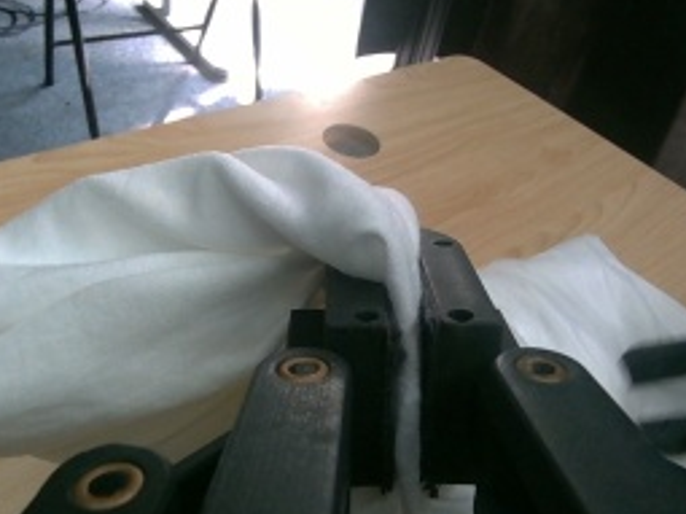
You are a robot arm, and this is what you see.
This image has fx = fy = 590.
In this picture, how far from the camera is point 469,60? Answer in a sentence.
Point 469,60 has a depth from the camera of 0.66 m.
Estimate, in the real 3D scene, the distance from point 523,20 to point 469,60. Answer in a sentence.
A straight line from point 523,20 to point 469,60 would be 0.98 m long.
I want to know how far point 321,74 is from point 149,407. Answer in a sentence.
The Euclidean distance from point 321,74 to point 149,407 measures 1.83 m.
Point 321,74 farther than point 523,20 by? Answer in a sentence.
How much farther point 321,74 is than point 523,20 from the camera: 0.33 m.
Which one is more in the foreground, point 345,353 or point 149,407? Answer in a sentence.
Of point 345,353 and point 149,407, nearest the camera position is point 345,353.
From the camera, how far is point 679,52? Answer in a sentence.
The estimated depth of point 679,52 from the camera is 1.24 m.
Depth to point 673,106, please. Answer in a sentence.
Measured from the camera, point 673,106 is 1.28 m away.
distance point 345,353 and point 679,52
Answer in a sentence.
The segment joining point 345,353 and point 679,52 has a length of 1.43 m.
